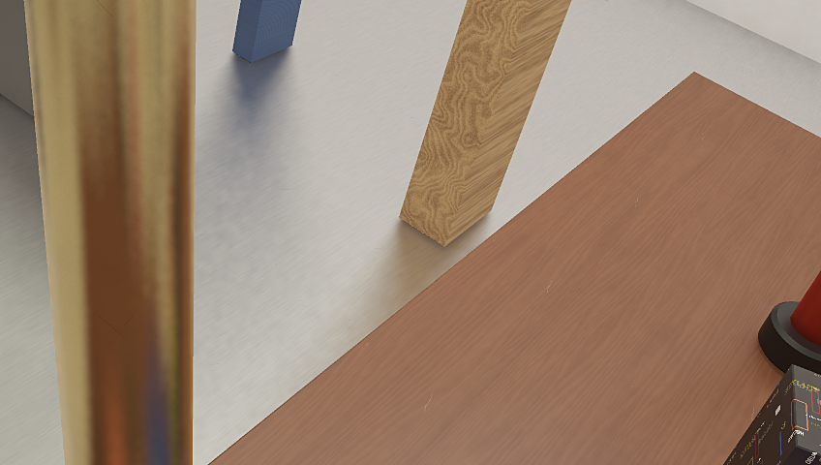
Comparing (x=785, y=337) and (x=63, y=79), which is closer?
(x=63, y=79)

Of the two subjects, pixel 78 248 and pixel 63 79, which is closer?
pixel 63 79

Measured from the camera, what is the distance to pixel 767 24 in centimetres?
331.2

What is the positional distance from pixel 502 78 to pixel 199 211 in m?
0.615

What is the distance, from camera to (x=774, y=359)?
949mm

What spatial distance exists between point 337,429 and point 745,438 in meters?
0.288

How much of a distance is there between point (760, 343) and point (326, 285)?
40.05 inches

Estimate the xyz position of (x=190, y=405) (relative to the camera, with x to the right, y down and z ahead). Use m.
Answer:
(-0.089, 0.070, 0.417)

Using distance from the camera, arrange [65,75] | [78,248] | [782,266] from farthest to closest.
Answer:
[782,266] > [78,248] > [65,75]

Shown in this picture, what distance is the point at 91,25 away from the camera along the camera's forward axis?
0.992 ft

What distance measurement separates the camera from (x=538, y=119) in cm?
253.4

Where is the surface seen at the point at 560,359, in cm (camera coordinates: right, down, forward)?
(12.8, 10.9, 88.4)

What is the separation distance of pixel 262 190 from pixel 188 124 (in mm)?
1704

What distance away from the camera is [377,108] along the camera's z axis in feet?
7.818

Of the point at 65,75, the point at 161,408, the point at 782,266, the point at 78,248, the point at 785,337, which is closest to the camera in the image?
the point at 65,75

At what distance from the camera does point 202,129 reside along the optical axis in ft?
7.024

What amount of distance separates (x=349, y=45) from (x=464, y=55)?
80.9 cm

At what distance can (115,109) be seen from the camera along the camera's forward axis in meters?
0.318

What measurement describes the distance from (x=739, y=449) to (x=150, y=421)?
0.411m

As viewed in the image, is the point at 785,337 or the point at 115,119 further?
the point at 785,337

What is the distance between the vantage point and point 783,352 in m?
0.939

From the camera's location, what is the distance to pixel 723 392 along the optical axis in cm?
90.5

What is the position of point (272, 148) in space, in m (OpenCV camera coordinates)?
(-0.288, -0.175, 2.151)
